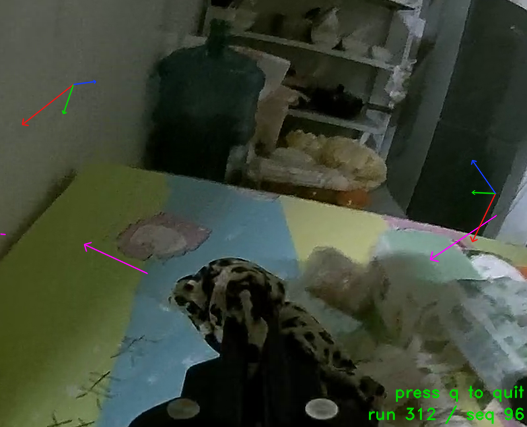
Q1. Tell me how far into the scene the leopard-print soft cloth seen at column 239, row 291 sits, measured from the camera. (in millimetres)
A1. 119 millimeters, roughly.

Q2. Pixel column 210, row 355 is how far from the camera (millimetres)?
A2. I'd estimate 244 millimeters.

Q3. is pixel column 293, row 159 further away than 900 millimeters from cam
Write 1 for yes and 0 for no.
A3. 1

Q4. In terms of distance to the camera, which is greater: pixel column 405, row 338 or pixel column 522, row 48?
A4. Pixel column 522, row 48 is more distant.

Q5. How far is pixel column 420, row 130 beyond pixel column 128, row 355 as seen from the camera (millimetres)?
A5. That's about 1791 millimeters.

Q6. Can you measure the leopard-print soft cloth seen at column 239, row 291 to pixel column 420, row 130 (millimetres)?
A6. My estimate is 2129 millimeters.

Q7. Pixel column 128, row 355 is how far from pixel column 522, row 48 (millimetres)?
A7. 2202 millimeters or so.

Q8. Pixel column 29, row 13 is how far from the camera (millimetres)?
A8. 266 millimeters.

